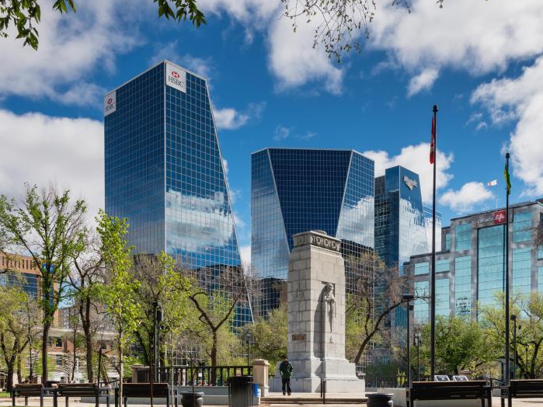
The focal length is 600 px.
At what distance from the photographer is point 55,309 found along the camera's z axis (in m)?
34.7

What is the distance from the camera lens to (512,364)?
59190 millimetres

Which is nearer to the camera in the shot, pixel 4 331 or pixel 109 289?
pixel 109 289

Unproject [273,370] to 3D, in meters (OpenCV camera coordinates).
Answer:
(0.18, 16.10, 58.20)

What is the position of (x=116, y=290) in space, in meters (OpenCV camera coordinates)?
(-4.10, 2.31, 16.23)

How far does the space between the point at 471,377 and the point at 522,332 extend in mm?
8534

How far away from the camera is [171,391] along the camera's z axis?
72.2 ft

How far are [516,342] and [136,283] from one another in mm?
39471

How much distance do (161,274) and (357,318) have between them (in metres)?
21.0

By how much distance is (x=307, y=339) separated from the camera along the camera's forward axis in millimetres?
28798

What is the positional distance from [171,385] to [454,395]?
1020cm

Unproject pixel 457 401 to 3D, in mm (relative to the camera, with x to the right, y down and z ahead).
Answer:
(6764, 7173, 21531)

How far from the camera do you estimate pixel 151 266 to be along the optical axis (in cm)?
5065

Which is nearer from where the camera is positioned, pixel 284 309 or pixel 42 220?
pixel 42 220

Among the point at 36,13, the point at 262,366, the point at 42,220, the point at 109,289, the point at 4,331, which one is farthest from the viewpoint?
the point at 4,331

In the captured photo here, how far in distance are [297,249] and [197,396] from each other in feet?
35.4

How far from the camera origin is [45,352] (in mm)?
33983

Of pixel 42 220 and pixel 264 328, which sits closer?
pixel 42 220

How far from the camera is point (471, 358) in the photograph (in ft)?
184

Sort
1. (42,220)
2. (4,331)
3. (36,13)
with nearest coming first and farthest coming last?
(36,13) → (42,220) → (4,331)

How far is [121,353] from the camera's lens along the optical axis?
670 inches

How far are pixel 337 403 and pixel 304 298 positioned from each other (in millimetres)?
5457

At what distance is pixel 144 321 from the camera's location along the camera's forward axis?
38687 millimetres
